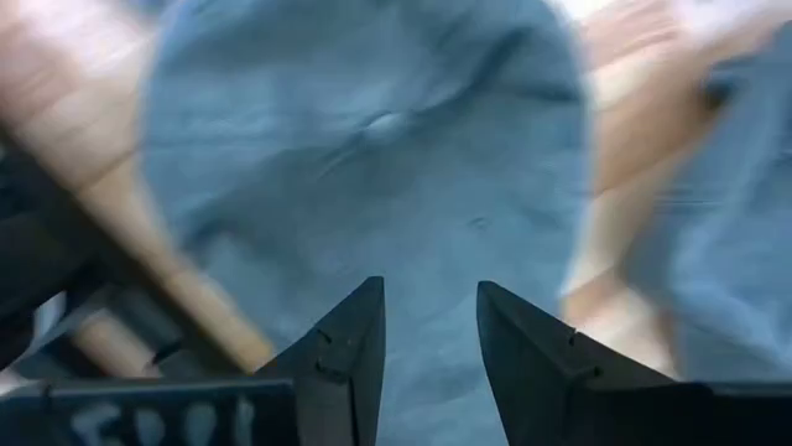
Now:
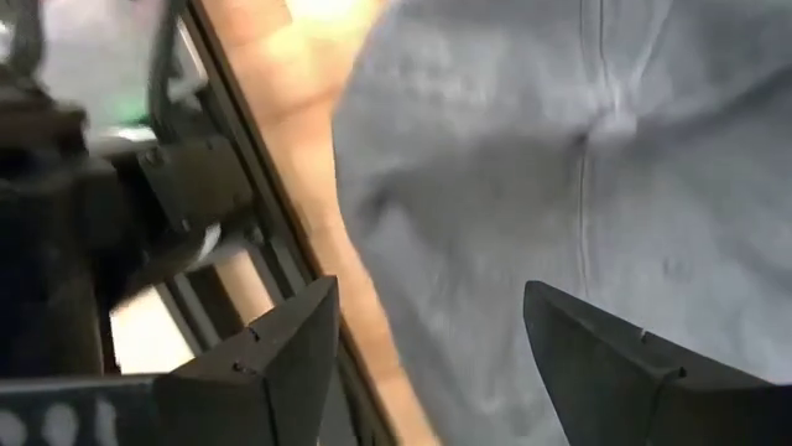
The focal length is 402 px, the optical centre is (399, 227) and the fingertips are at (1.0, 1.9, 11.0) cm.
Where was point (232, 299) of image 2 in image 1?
[97, 365]
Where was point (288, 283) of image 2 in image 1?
[159, 334]
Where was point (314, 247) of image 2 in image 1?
[170, 293]
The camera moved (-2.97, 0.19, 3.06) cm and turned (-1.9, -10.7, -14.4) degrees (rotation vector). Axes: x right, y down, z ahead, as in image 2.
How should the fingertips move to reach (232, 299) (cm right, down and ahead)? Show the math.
In image 1: (97, 365)
Lens distortion: too large to triangulate
Estimated depth ≈ 18.8 cm
Right of the camera = (x - centre x) · depth / focal length = (232 - 399) · 18.8 / 402 = -7.8 cm
Down from the camera = (y - centre y) · depth / focal length = (299 - 227) · 18.8 / 402 = 3.4 cm
From the fingertips = (right, down, depth) - fingertips = (-7.8, 3.4, 18.8) - (1.0, 1.9, 11.0) = (-8.8, 1.5, 7.8) cm
If I closed now, would that point be between the fingertips? no
